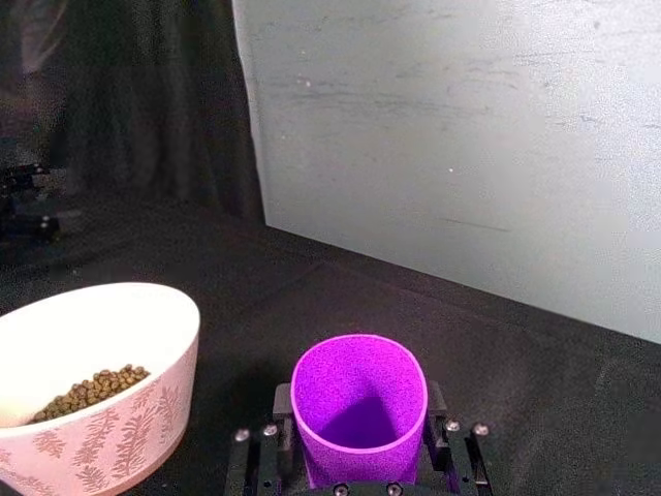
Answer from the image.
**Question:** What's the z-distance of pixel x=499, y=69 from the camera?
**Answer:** about 58.4 cm

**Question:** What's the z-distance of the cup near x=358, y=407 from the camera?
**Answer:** about 16.9 cm

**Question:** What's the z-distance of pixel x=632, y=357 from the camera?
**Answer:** about 30.2 cm

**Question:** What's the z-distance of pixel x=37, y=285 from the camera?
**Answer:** about 46.2 cm

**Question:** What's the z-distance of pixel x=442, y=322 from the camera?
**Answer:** about 35.3 cm

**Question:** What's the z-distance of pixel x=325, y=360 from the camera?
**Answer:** about 16.2 cm

